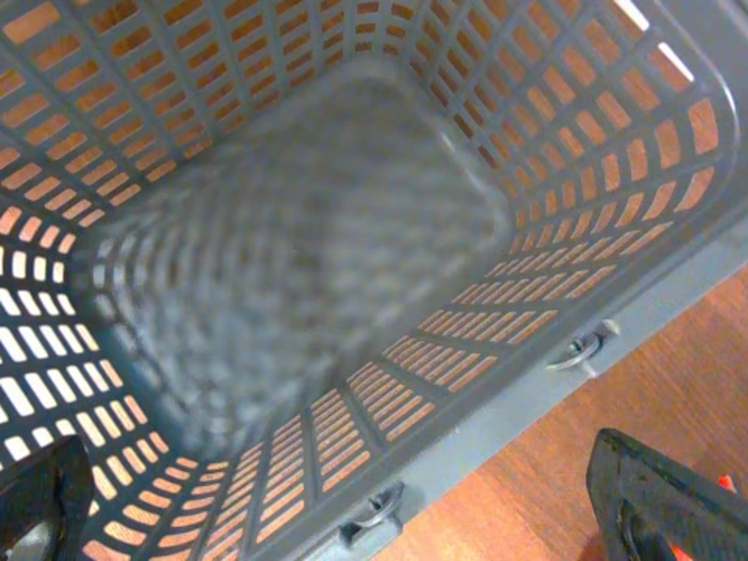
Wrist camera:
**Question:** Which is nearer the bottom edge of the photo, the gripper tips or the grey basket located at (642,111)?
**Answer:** The gripper tips are nearer the bottom of the photo than the grey basket located at (642,111).

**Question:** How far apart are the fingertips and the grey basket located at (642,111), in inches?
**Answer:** The distance separating the grey basket located at (642,111) from the fingertips is 11 in.

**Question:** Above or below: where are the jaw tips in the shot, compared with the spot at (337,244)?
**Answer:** In the shot, the jaw tips are below the spot at (337,244).

